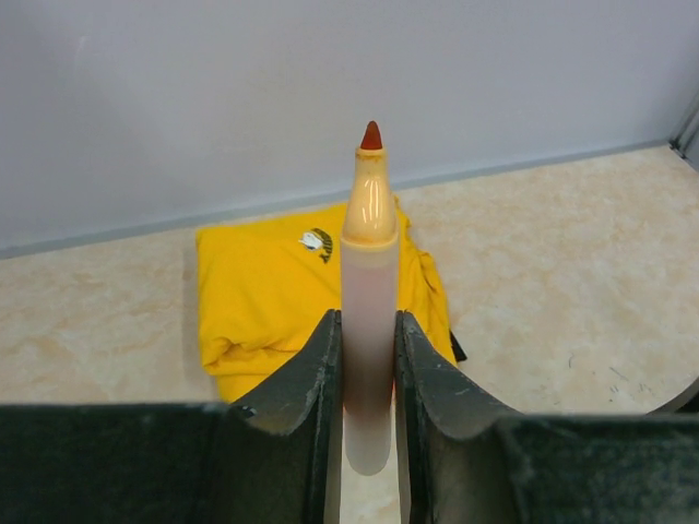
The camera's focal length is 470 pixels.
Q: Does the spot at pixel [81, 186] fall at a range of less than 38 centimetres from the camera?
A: Nope
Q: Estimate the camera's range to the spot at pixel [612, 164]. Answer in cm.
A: Around 78.9 centimetres
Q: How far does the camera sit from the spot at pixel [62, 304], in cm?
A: Around 59.5 centimetres
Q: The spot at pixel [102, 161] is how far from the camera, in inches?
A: Around 24.4 inches
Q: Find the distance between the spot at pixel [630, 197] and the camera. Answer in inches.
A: Around 28.8 inches
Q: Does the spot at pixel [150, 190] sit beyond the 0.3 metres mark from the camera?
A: Yep
